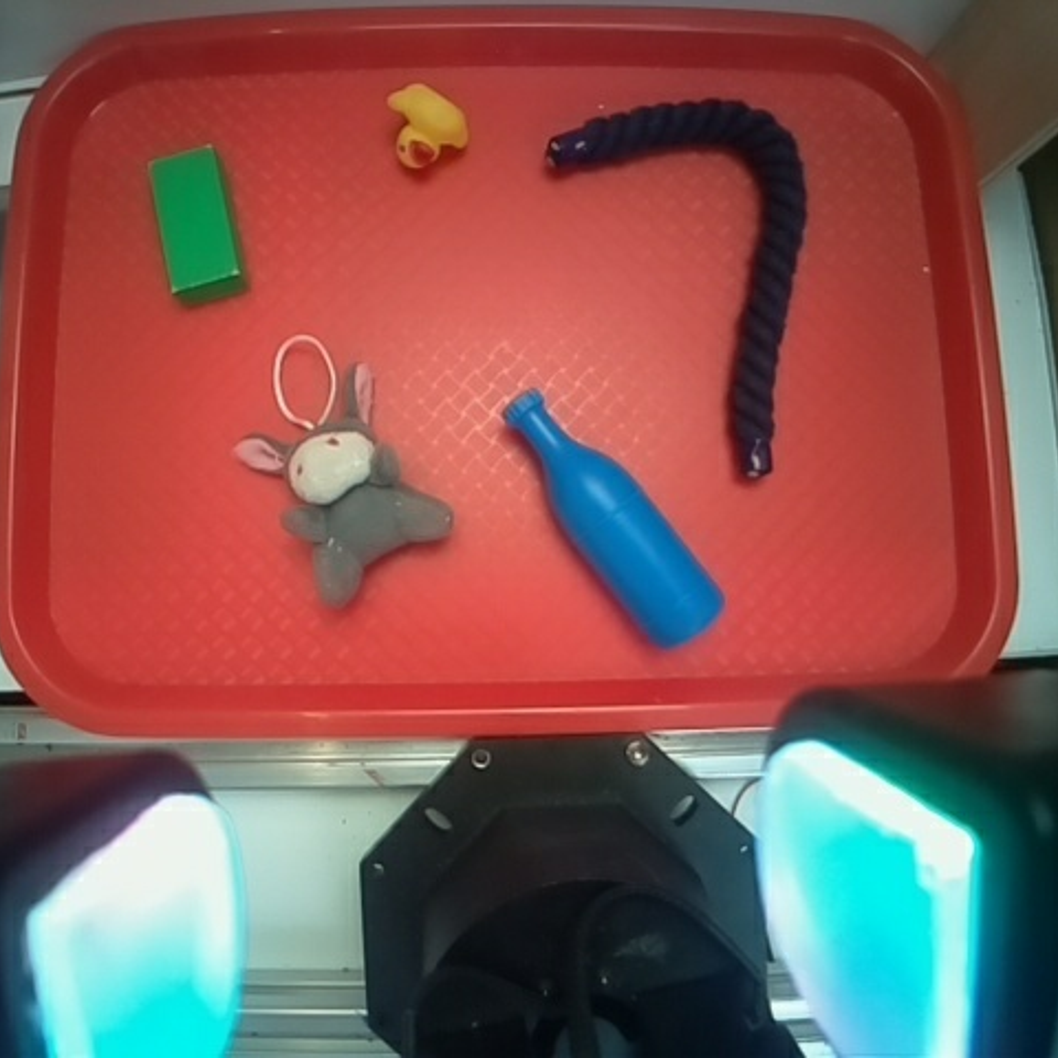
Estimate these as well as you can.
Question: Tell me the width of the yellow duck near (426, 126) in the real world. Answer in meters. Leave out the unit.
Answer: 0.028

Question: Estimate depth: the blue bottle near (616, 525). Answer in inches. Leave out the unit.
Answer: 11.0

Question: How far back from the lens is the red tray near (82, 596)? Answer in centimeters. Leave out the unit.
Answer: 29.2

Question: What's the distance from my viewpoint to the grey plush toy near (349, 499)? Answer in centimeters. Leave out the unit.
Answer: 28.5

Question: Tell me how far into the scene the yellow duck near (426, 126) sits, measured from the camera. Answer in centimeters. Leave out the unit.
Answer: 29.8

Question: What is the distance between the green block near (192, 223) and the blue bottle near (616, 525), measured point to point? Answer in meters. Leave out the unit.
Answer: 0.216

